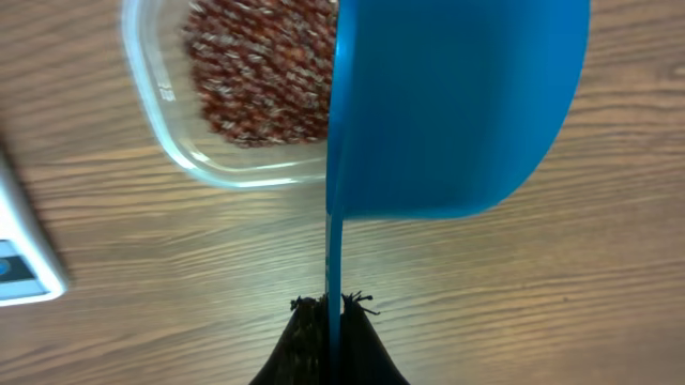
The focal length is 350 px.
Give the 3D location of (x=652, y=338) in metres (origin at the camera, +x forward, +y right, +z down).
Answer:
(0.328, 0.298, 0.141)

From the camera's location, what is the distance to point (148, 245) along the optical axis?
0.914 ft

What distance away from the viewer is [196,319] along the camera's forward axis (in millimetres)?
306

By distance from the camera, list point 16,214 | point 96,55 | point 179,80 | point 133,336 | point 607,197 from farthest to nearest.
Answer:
point 133,336
point 607,197
point 16,214
point 96,55
point 179,80

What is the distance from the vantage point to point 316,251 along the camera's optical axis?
0.934 ft

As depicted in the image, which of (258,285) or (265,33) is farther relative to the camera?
(258,285)

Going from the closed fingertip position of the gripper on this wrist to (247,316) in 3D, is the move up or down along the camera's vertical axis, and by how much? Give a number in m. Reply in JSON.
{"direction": "down", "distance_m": 0.076}

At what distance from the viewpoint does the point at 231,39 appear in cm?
19.5

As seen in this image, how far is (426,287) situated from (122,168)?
260 millimetres

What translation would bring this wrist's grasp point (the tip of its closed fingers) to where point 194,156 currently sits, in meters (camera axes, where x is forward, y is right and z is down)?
(0.086, -0.076, -0.053)

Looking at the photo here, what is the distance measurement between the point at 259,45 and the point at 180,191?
0.425 ft

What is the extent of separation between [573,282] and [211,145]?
1.042ft

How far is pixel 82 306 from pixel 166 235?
0.356ft

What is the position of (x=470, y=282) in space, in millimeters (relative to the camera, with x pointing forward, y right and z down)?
(300, 113, 80)

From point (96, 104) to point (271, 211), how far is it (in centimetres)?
14.1

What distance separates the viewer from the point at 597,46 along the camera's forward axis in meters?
0.232

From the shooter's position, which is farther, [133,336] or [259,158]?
[133,336]

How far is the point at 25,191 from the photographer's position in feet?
0.846

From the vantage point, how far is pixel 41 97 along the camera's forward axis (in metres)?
0.235

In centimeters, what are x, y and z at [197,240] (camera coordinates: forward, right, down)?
(27.8, -11.4, 3.9)

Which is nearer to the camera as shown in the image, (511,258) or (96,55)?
(96,55)

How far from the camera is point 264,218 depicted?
273 mm

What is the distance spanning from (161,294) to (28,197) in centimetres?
12.3

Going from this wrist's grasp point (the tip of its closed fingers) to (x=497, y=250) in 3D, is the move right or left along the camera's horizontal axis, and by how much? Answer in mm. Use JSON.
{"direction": "right", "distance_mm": 132}

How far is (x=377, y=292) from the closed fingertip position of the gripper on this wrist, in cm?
21.6

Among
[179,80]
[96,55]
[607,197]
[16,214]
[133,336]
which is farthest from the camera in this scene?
[133,336]

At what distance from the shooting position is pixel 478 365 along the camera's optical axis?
33.5 cm
